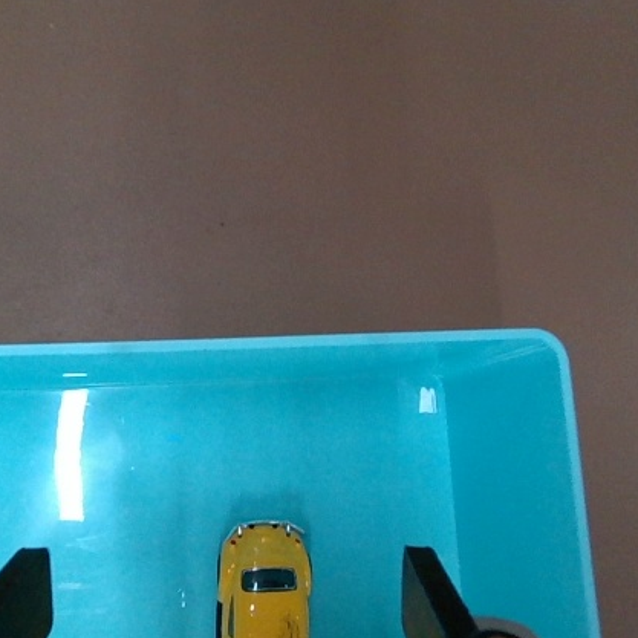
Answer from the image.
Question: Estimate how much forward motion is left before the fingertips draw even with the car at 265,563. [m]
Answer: 0.102 meters.

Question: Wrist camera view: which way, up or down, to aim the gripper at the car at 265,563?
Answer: Down.

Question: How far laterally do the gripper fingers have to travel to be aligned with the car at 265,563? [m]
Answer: 0.010 meters to the right.

